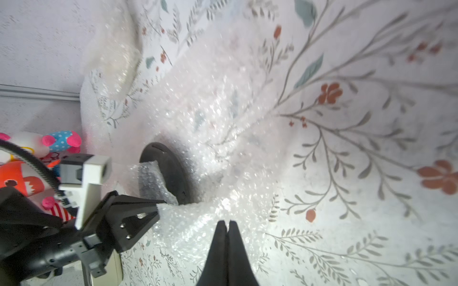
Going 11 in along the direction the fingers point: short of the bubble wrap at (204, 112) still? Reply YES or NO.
NO
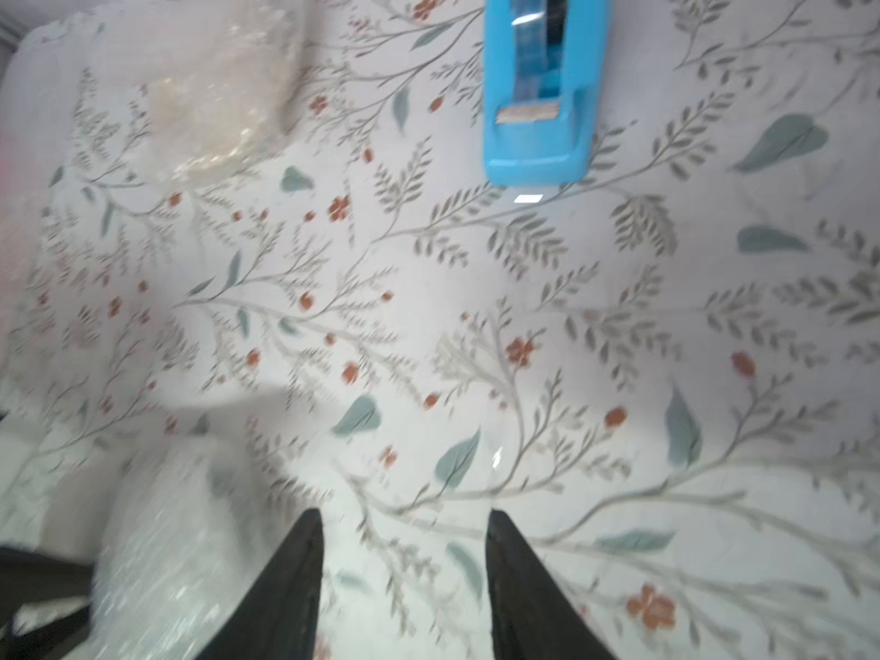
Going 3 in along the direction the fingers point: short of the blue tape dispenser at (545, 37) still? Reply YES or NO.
YES
